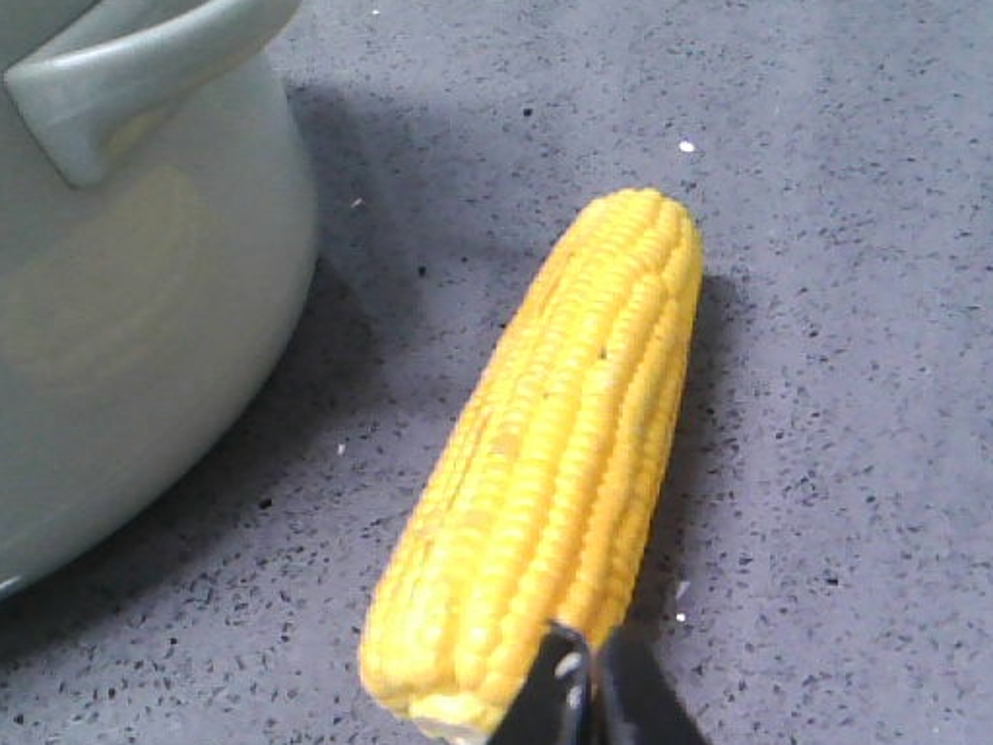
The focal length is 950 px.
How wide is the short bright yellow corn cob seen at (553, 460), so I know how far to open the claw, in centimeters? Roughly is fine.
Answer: 5 cm.
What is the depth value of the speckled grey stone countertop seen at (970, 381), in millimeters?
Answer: 262 mm.
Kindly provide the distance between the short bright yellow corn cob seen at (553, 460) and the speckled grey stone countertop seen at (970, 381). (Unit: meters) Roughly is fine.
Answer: 0.13 m.
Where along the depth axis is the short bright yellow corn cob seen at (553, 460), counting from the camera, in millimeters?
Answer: 197 mm.
